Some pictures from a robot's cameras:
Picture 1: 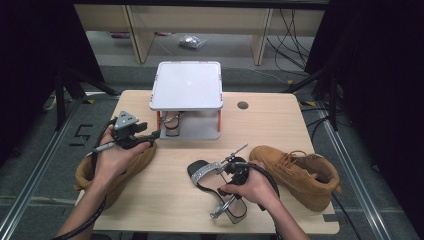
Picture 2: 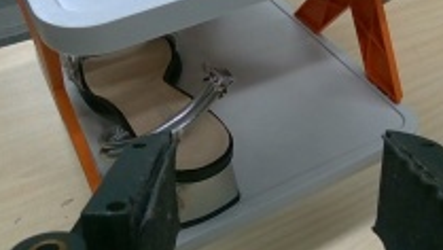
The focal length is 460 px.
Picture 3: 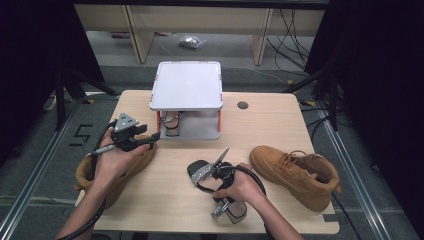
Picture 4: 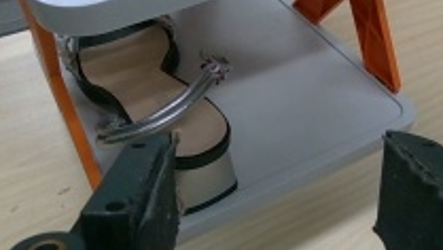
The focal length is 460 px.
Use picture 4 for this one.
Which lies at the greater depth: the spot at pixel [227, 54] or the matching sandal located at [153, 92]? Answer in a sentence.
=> The spot at pixel [227, 54] lies farther out.
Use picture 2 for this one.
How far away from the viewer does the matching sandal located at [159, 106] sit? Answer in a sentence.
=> It's roughly 302 millimetres from the lens.
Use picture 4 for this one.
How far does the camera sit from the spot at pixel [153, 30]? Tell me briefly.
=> 404 millimetres.
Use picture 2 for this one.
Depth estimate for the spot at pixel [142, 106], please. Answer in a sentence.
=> I'd say 306 millimetres.
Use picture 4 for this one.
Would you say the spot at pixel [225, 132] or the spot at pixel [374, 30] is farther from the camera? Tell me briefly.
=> Looks like the spot at pixel [374, 30].
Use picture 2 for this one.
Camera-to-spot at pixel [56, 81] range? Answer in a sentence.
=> I'd estimate 260 millimetres.
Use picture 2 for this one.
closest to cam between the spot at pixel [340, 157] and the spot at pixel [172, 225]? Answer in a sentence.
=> The spot at pixel [172, 225] is in front.
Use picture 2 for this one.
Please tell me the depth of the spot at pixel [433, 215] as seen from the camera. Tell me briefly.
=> Maybe 78 millimetres.
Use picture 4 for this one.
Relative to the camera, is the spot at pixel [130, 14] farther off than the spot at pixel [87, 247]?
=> Yes
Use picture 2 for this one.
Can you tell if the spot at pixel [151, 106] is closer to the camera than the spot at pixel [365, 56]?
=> Yes
